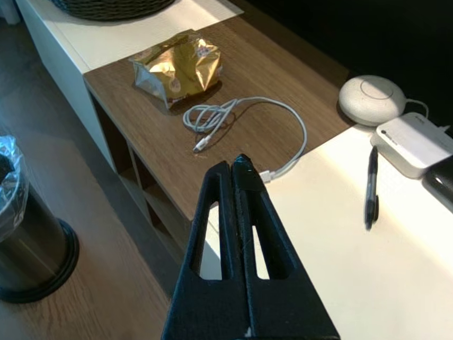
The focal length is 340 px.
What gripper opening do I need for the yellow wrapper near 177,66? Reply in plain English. My estimate is 10.2 cm.
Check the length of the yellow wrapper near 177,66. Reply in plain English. Looks like 14.7 cm.
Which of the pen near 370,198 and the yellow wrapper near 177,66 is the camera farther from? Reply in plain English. The yellow wrapper is further.
